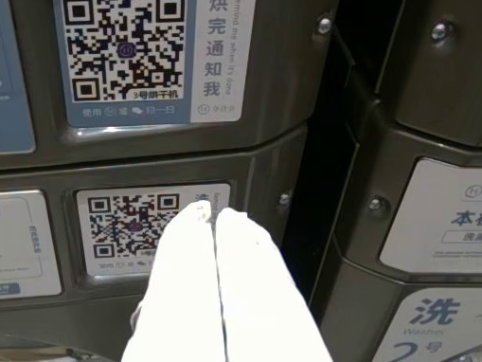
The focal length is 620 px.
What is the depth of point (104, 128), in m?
0.357
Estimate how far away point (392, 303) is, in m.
0.510
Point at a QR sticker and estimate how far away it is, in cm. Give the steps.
Location: (123, 28)
Edges: (65, 48), (185, 46)
Size in the image = sqrt((185 - 65)^2 + (48 - 46)^2) = 120 px
Physical size ≈ 6.2 cm
Depth = focal length * physical size / size in the image = 620 * 6.2 / 120 = 32.0 cm
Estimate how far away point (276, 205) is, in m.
0.445
